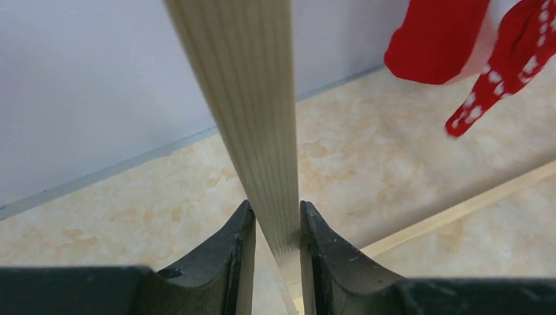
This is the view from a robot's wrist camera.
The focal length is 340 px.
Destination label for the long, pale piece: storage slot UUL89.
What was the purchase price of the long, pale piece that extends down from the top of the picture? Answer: The photo cannot tell.
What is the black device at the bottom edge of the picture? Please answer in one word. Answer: Gripper
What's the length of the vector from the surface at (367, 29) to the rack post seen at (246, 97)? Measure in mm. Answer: 428 mm
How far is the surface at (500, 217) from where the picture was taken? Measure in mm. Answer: 401 mm
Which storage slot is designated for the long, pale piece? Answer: The designated storage slot is UUL89.
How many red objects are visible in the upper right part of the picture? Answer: There are two red objects visible there.
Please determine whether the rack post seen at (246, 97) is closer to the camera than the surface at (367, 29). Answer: Yes
